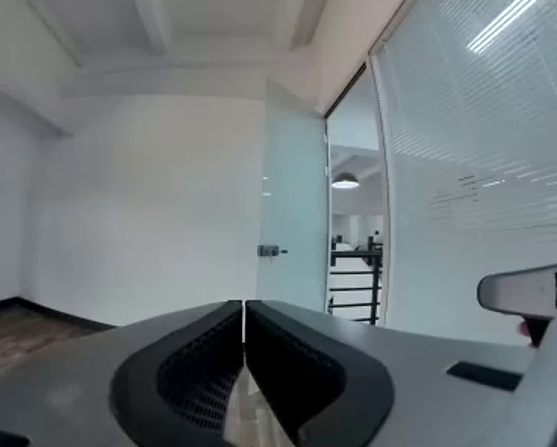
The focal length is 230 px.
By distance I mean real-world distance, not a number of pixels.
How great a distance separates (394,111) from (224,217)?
1560 mm

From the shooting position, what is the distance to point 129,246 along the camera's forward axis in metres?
1.834

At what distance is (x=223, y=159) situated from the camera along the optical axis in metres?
2.046

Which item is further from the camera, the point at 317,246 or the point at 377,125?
the point at 317,246

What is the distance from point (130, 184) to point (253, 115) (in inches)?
54.78

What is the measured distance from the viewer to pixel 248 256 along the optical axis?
2078 mm

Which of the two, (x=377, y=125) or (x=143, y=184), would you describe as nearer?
(x=377, y=125)

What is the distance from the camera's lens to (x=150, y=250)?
6.163ft

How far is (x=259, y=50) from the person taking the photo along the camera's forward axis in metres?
2.253

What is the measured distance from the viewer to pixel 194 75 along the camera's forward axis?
2061 millimetres

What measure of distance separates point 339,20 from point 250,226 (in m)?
2.069

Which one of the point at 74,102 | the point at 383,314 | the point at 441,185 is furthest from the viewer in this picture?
the point at 74,102

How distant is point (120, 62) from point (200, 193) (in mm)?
1969

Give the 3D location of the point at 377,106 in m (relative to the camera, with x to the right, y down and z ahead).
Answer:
(0.655, -0.716, 1.315)

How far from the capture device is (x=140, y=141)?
1.864 m

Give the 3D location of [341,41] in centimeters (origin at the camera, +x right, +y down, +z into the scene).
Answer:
(60.1, -152.0, 159.8)

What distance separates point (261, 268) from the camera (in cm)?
145.8
